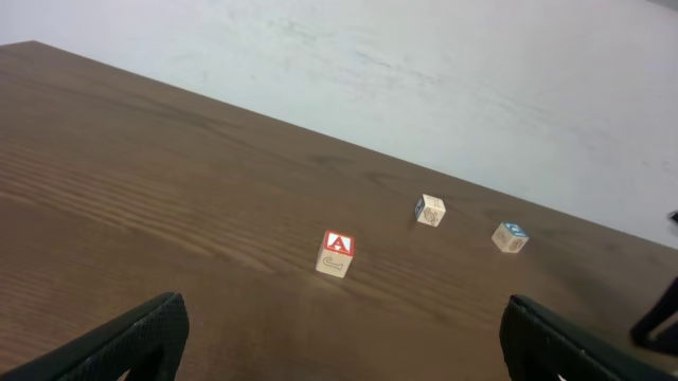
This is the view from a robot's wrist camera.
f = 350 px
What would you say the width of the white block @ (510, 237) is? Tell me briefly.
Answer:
Close to 4.1 cm.
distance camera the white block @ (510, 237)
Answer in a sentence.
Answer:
I'd say 46.4 cm.
